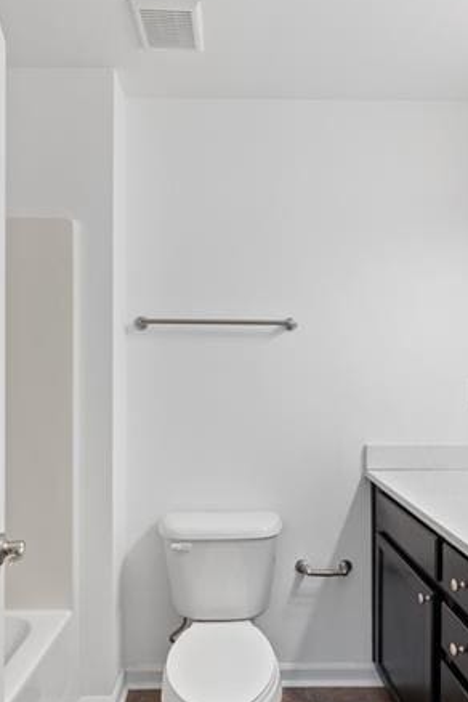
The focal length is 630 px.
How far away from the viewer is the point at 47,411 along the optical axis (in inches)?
88.0

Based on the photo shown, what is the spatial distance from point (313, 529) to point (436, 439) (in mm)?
609

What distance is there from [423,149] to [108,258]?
1.32m

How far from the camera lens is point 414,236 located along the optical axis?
8.31 feet

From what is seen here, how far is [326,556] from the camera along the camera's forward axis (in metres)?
2.50

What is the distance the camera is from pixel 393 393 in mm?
2521

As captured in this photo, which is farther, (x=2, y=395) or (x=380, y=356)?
(x=380, y=356)

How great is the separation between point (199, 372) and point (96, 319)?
0.46 metres

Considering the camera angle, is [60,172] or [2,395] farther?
[60,172]

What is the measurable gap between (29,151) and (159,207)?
0.51 meters

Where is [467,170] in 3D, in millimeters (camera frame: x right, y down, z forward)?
(936, -721, 2540)

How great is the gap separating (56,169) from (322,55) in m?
1.01

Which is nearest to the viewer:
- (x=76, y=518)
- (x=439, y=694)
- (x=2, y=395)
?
(x=2, y=395)

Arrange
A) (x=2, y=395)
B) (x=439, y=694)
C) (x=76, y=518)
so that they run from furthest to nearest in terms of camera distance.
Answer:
(x=76, y=518) > (x=439, y=694) > (x=2, y=395)

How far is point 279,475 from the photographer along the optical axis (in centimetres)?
251

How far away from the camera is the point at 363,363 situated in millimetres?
2523

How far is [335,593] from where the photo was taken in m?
2.51

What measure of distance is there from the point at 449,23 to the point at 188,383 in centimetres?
152

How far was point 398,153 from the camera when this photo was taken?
8.33 ft

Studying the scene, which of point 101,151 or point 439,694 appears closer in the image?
point 439,694

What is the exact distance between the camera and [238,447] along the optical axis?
2.51m

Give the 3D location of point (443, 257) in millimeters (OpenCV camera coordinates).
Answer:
(839, -374, 2534)

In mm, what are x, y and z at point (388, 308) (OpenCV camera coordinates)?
(618, -168, 2525)
